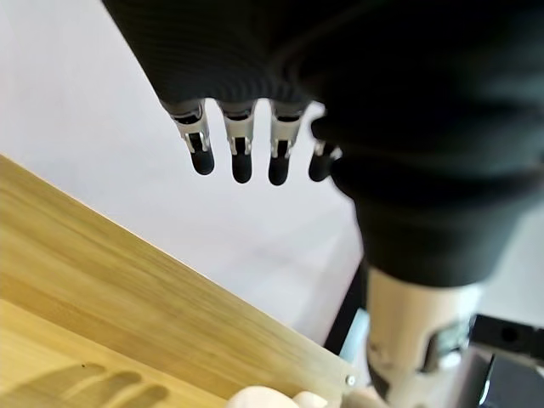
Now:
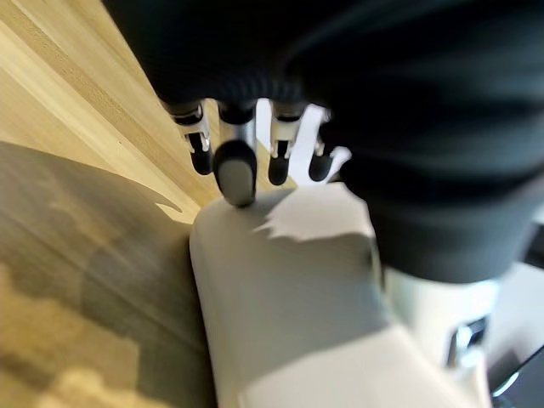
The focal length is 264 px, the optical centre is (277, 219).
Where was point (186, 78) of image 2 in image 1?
on the gripper
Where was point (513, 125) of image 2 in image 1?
on the gripper
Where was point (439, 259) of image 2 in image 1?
on the gripper
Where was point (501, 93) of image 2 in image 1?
on the gripper
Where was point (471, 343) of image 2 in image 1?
on the gripper
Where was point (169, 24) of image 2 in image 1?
on the gripper
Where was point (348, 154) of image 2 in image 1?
on the gripper
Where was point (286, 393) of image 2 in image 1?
out of view
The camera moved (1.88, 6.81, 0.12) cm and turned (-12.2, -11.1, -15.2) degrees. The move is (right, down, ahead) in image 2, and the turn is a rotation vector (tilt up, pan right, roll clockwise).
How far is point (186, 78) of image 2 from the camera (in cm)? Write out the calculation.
Match in image 1: it moves with the camera, so can't triangulate
Depth ≈ 6.6 cm
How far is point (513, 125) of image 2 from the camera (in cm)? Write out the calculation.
Match in image 1: it moves with the camera, so can't triangulate
Depth ≈ 4.2 cm
